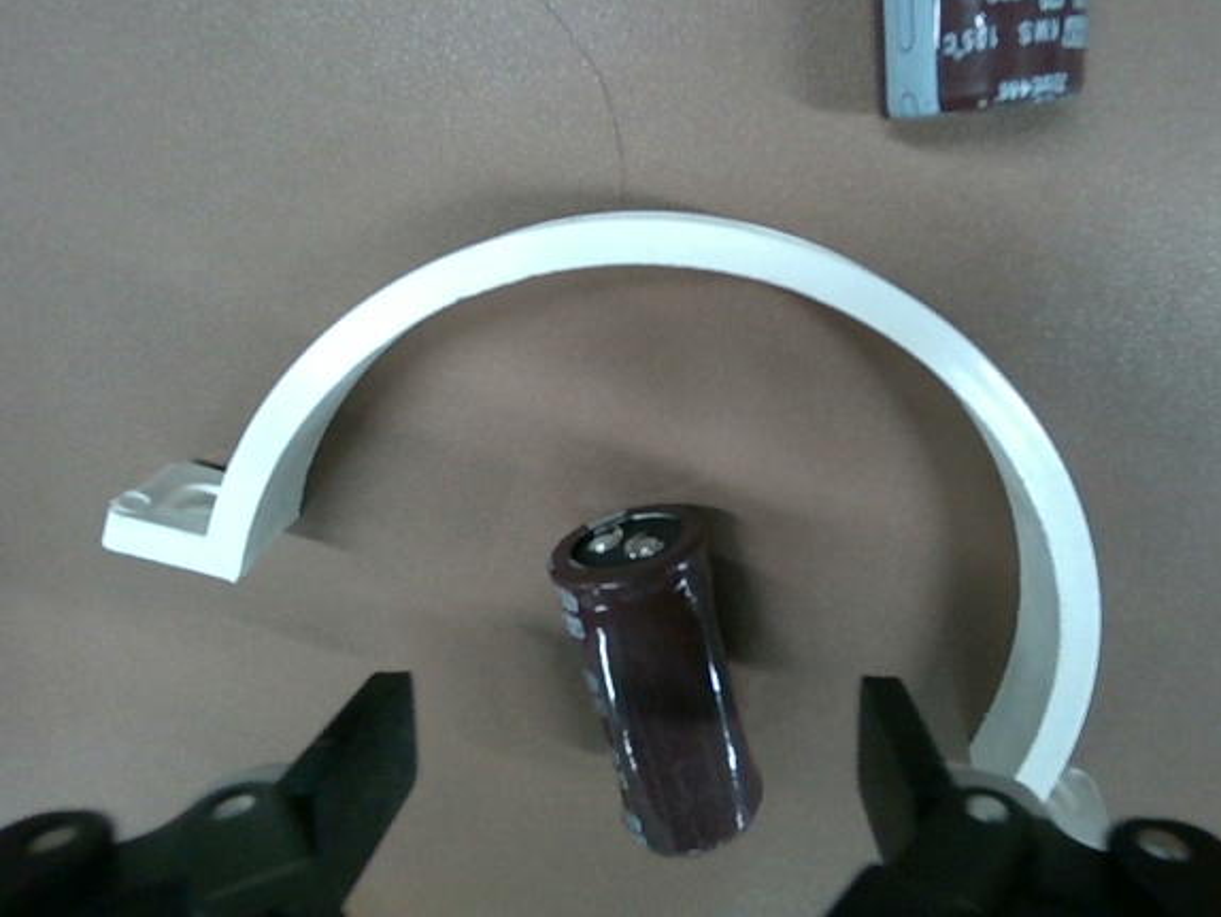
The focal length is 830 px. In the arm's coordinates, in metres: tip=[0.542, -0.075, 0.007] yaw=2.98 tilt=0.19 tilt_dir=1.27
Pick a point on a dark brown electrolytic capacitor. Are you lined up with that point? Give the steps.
Dark brown electrolytic capacitor: at (662, 673)
Where the gripper would land: (635, 727)
Gap right in the picture ≈ 0.007 m
Gap up in the picture ≈ 0.020 m
Picture right, in the arm's axes = (cos(yaw), sin(yaw)) = (cos(2.98), sin(2.98)) = (-0.987, 0.161)
Picture up, in the arm's axes = (-sin(yaw), cos(yaw)) = (-0.161, -0.987)
Move = gap right × picture right + gap up × picture up = 0.007 × (-0.987, 0.161) + 0.020 × (-0.161, -0.987) = (-0.010, -0.019) m
Target = tip + move = (0.542, -0.075) + (-0.010, -0.019) = (0.532, -0.094) m
Distance to move = √((-0.010)² + (-0.019)²) = 0.021 m
Lined up (within 0.02 m)? 0.021 ≥ 0.02, so no
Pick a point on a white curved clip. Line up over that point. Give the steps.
White curved clip: at (641, 247)
Where the gripper would land: (635, 727)
Gap right in the picture ≈ 0.006 m
Gap up in the picture ≈ 0.095 m
Picture right, in the arm's axes = (cos(yaw), sin(yaw)) = (cos(2.98), sin(2.98)) = (-0.987, 0.161)
Picture up, in the arm's axes = (-sin(yaw), cos(yaw)) = (-0.161, -0.987)
Move = gap right × picture right + gap up × picture up = 0.006 × (-0.987, 0.161) + 0.095 × (-0.161, -0.987) = (-0.021, -0.093) m
Target = tip + move = (0.542, -0.075) + (-0.021, -0.093) = (0.521, -0.168) m
Distance to move = √((-0.021)² + (-0.093)²) = 0.095 m
Lined up to begin with (within 0.02 m)? 0.095 ≥ 0.02, so no
